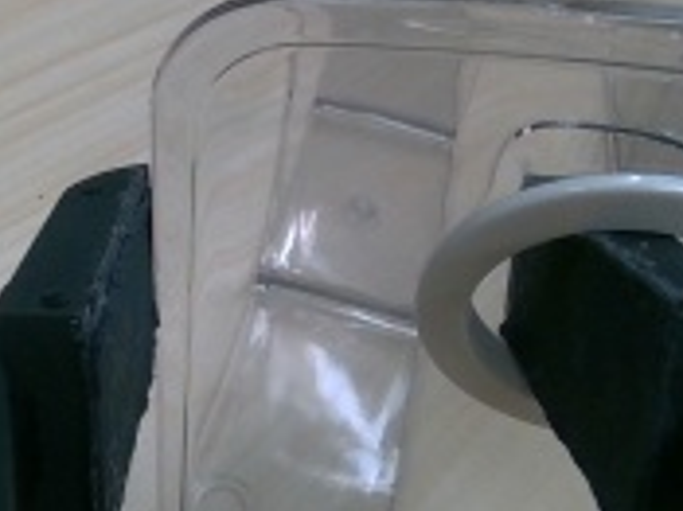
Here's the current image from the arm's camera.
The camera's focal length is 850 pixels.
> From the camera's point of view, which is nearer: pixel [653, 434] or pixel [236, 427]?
pixel [653, 434]
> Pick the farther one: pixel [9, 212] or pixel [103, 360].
pixel [9, 212]
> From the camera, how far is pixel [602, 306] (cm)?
8.2
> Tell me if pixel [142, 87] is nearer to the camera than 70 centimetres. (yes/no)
yes
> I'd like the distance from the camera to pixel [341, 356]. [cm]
21.8
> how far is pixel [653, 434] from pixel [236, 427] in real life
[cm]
14.1
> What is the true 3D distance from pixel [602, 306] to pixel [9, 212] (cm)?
19.7
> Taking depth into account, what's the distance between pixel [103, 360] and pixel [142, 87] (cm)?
22.4
